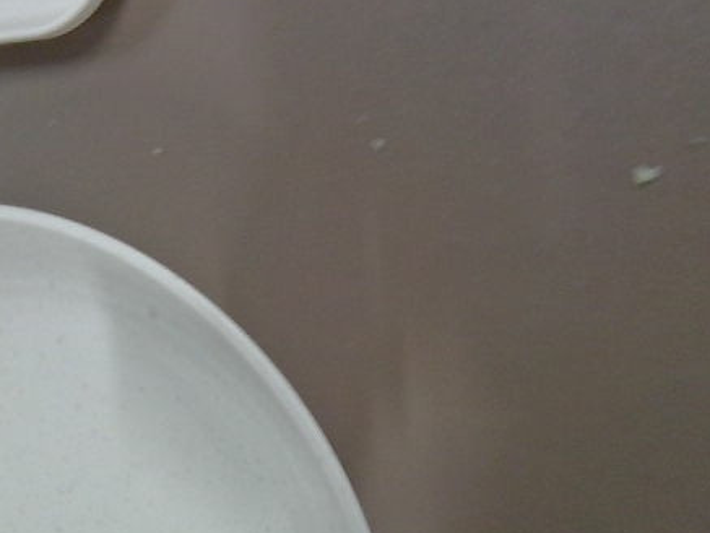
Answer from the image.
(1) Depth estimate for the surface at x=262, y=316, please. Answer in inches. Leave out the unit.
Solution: 10
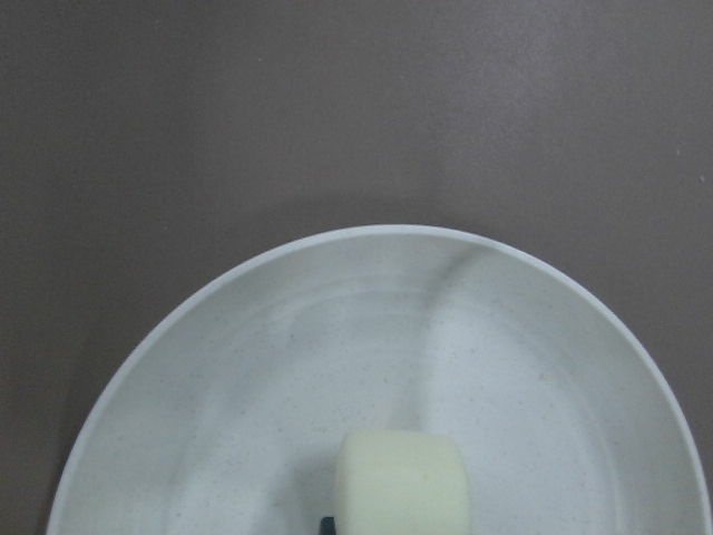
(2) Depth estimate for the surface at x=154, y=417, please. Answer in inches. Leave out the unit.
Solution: 6
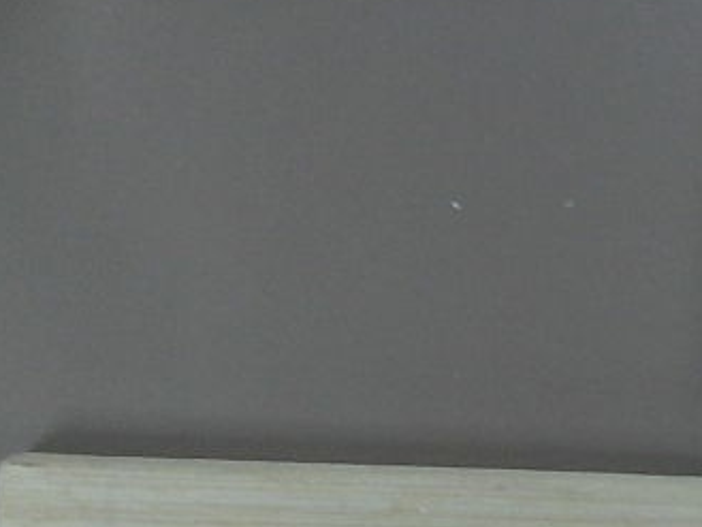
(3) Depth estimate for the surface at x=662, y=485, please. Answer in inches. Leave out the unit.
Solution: 10
